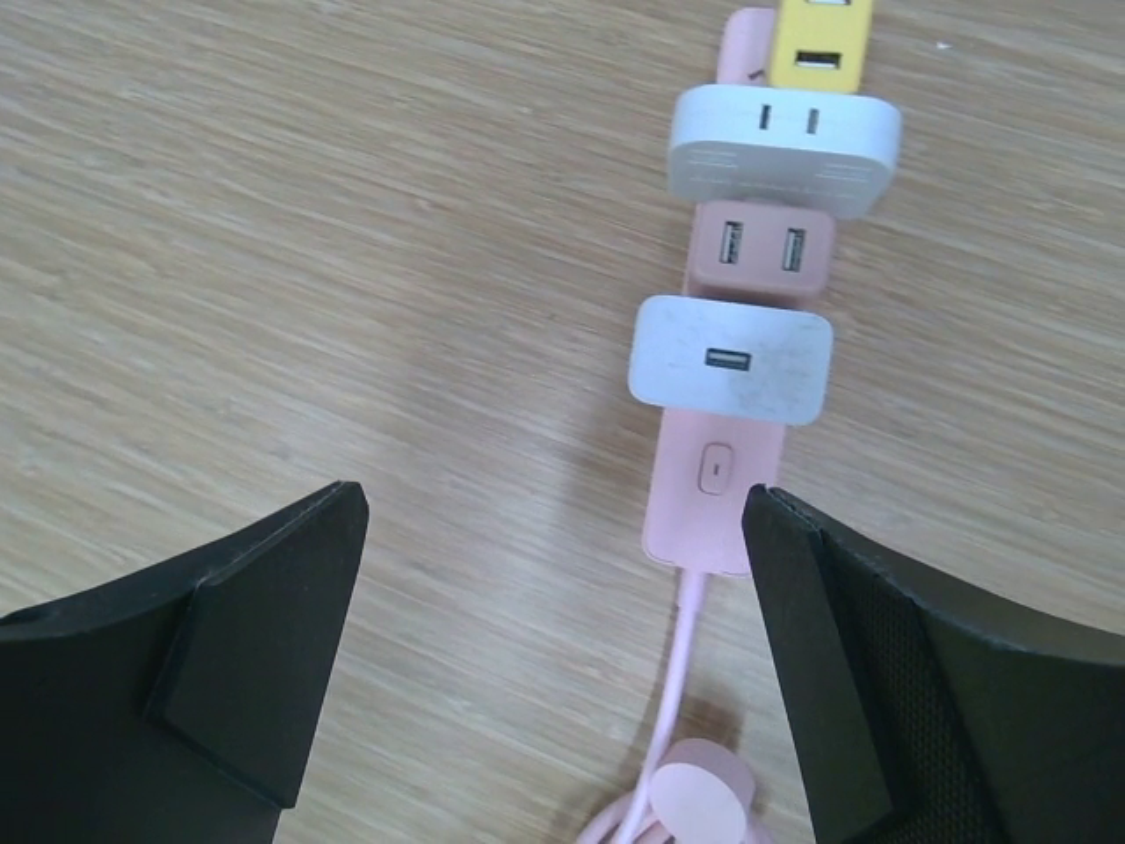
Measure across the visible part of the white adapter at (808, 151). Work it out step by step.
Actual size ≈ 6.2 cm
Endpoints: (670, 135), (895, 162)
Size in pixels = √((895 - 670)² + (162 - 135)²) = 227 px
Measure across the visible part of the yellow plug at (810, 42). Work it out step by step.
Actual size ≈ 2.5 cm
Endpoints: (775, 39), (866, 47)
Size in pixels = √((866 - 775)² + (47 - 39)²) = 91 px
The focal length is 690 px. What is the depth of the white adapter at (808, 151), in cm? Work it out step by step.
Depth = focal length × actual size / size in pixels = 690 × 6.2 / 227 = 18.8 cm
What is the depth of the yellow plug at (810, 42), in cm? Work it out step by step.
Depth = focal length × actual size / size in pixels = 690 × 2.5 / 91 = 19.0 cm
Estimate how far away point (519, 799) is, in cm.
29.3
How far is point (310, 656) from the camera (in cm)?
12.2
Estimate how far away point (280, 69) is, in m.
0.301
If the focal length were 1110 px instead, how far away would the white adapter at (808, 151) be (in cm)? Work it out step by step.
Depth = focal length × actual size / size in pixels = 1110 × 6.2 / 227 = 30.3 cm
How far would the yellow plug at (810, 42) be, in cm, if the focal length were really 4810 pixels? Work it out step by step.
Depth = focal length × actual size / size in pixels = 4810 × 2.5 / 91 = 132.1 cm
